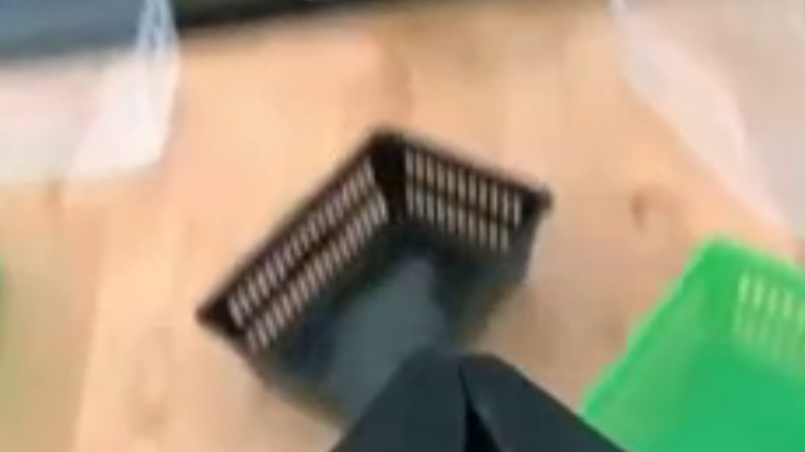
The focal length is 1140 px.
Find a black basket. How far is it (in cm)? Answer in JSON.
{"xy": [372, 282], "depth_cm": 61.8}
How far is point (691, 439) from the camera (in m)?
0.520
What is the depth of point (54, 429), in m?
0.583
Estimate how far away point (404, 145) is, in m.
0.619
